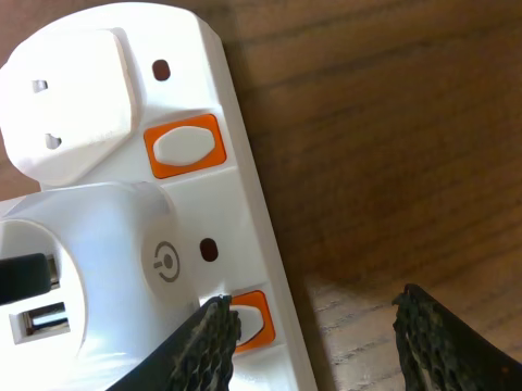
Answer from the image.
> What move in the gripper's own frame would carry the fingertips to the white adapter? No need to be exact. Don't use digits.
left: forty-nine millimetres, up: thirty millimetres, back: thirteen millimetres
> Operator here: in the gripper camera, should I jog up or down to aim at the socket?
up
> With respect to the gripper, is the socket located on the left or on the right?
left
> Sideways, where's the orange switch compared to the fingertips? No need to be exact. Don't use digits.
left: fourteen millimetres
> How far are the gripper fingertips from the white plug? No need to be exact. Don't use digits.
ninety-four millimetres
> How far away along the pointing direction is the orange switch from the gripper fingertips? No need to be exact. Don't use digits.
six millimetres
